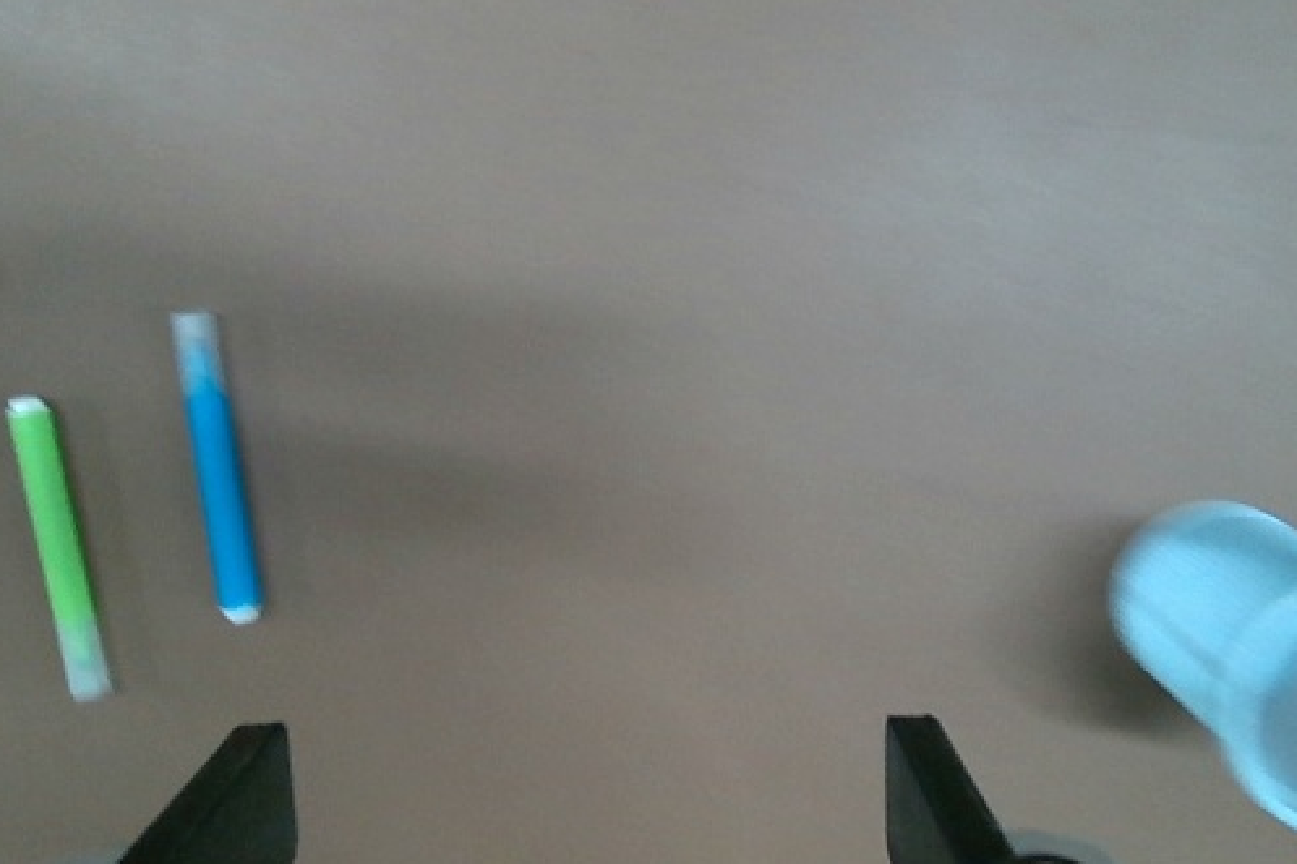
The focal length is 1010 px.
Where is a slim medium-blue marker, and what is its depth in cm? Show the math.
Location: (194, 327)
Endpoints: (192, 311), (244, 622)
Size in pixels = sqrt((244 - 192)**2 + (622 - 311)**2) = 315 px
Actual size ~ 13.3 cm
Distance = focal length * actual size / size in pixels = 1010 * 13.3 / 315 = 42.6 cm
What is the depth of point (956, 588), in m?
0.416
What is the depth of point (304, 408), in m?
0.423
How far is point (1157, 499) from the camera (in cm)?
40.7
